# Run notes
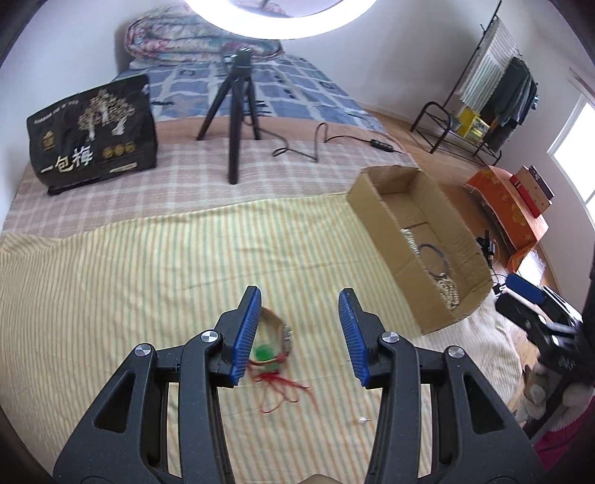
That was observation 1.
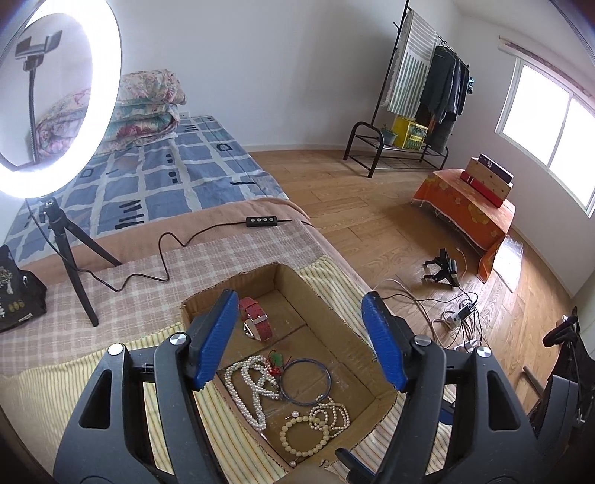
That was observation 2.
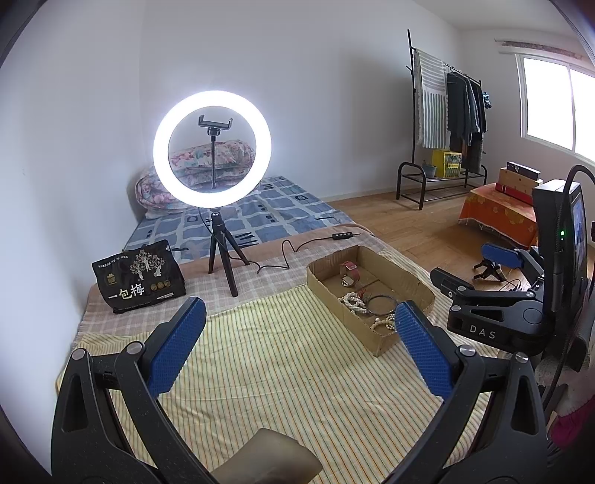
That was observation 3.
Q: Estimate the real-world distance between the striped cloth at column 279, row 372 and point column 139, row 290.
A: 39.5cm
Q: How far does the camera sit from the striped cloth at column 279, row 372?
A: 33.9cm
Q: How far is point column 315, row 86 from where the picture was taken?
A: 156.1cm
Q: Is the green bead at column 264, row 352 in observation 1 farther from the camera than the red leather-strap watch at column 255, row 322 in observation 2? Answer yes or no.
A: No
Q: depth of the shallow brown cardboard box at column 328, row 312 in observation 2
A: 29.5cm
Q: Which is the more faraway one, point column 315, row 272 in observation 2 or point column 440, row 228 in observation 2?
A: Point column 440, row 228 in observation 2
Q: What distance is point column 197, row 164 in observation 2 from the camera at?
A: 70.1cm
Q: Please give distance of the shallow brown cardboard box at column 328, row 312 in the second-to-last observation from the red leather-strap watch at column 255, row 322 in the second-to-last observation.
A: 9.9cm
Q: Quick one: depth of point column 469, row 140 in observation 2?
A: 209.2cm
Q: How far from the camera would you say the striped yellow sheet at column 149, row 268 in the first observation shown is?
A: 21.5cm
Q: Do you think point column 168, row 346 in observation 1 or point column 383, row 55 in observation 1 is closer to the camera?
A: Point column 168, row 346 in observation 1
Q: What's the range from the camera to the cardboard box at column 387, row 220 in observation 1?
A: 28.7cm
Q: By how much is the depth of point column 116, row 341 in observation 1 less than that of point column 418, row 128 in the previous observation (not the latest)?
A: 156.6cm
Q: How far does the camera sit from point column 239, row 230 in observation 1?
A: 27.7cm
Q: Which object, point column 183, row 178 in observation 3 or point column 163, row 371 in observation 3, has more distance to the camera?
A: Point column 183, row 178 in observation 3
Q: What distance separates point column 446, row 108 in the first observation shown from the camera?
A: 156.3cm
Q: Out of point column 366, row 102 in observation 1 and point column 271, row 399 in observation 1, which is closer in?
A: Point column 271, row 399 in observation 1
